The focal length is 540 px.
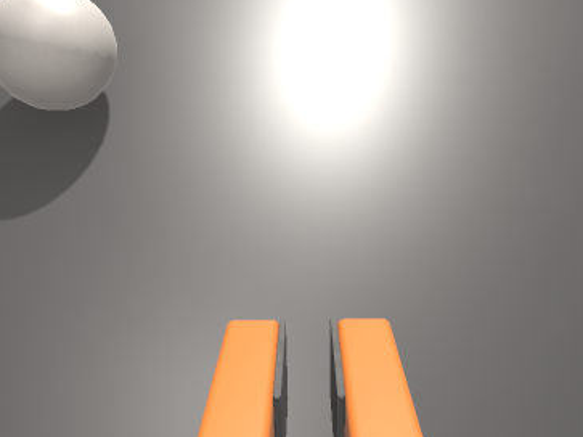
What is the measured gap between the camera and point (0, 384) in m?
0.19

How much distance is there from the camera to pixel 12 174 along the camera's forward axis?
0.779 feet

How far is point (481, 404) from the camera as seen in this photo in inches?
7.66

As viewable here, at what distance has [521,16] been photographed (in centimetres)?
30.0

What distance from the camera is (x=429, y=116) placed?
26.1 cm

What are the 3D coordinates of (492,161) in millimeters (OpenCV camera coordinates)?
(94, -27, 248)

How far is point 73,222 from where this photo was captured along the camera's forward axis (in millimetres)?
227

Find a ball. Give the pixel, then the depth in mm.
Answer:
(50, 47), 214 mm

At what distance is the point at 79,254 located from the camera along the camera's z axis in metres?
0.22

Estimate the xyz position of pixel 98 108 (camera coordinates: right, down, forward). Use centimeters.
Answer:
(-9.2, -5.3, 25.7)

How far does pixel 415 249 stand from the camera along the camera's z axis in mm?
224
